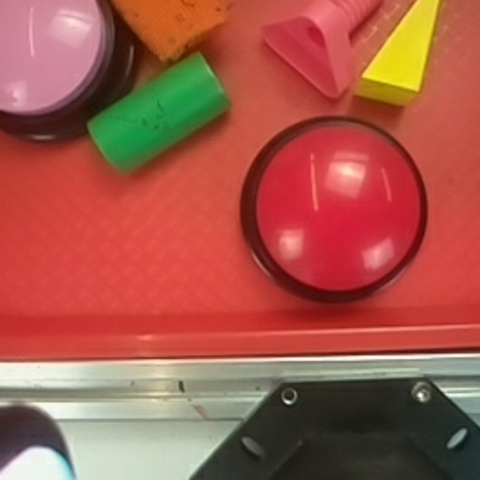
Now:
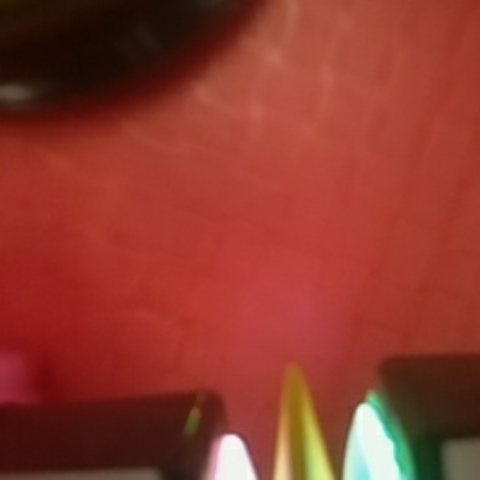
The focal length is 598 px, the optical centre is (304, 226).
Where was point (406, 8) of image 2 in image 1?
out of view
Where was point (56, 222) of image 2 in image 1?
out of view
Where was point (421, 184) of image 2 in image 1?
out of view
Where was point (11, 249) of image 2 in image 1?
out of view
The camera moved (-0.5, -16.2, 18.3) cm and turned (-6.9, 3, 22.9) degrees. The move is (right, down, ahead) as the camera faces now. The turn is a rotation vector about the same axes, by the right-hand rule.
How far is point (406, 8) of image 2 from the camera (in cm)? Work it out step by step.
Same point in image 1: out of view, so can't triangulate
Estimated depth ~ 9.3 cm
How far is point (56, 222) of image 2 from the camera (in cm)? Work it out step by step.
Same point in image 1: out of view, so can't triangulate
Estimated depth ~ 9.2 cm
